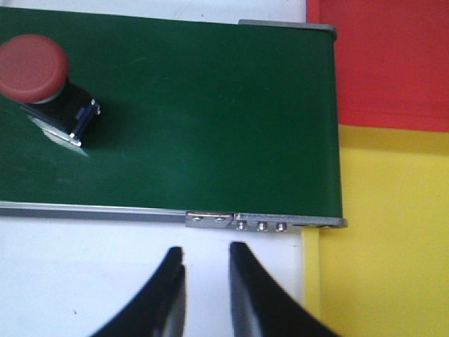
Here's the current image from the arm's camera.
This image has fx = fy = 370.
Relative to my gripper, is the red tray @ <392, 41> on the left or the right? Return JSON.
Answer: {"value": "right"}
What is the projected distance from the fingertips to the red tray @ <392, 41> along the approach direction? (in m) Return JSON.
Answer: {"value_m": 0.301}
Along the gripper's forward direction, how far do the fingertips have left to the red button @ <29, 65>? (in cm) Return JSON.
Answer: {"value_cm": 9.1}
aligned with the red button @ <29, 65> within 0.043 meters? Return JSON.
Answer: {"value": false}
